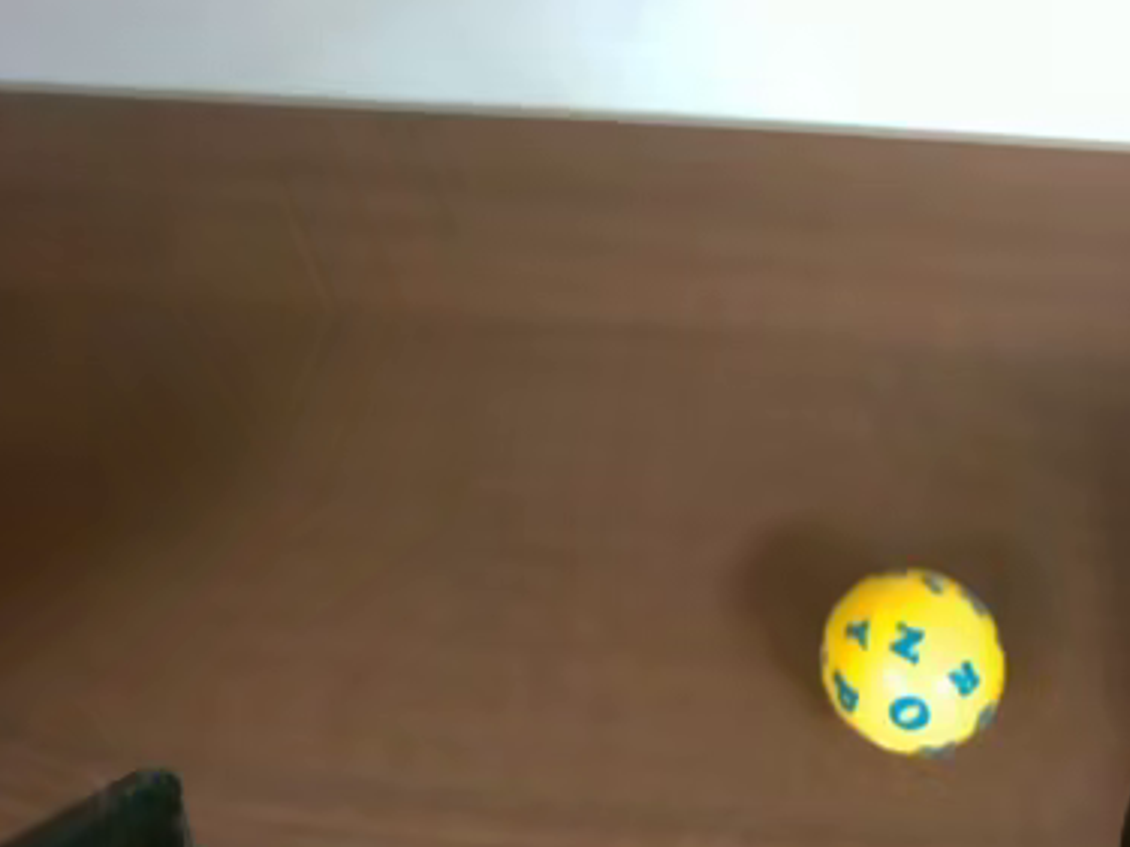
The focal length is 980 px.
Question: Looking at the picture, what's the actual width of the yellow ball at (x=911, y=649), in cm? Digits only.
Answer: 6.1

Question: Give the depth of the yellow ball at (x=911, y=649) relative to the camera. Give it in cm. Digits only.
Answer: 33.1

